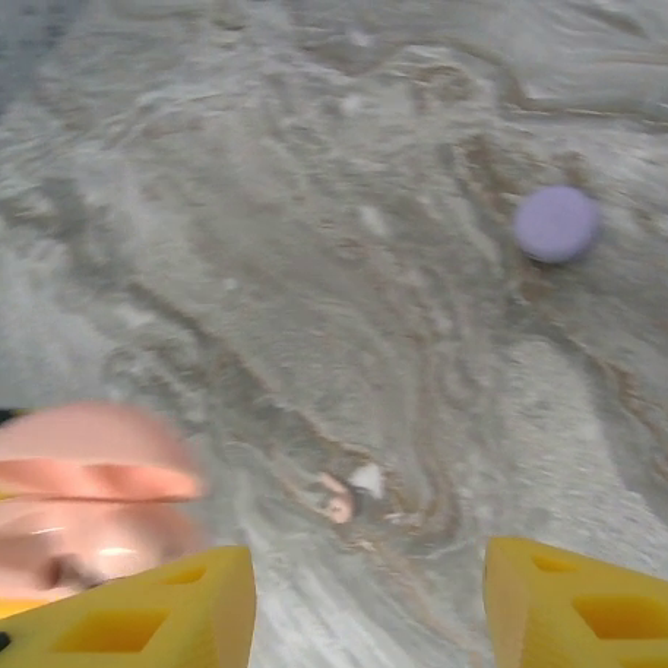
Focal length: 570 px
Operator: Which border of the frame, left or right, lies furthest from the shut lilac case near [557, 222]?
Robot: left
Operator: From the middle of the image, which direction, left or right, should a sideways sweep go so that it reaches the border having never met the shut lilac case near [557, 222]?
Robot: left
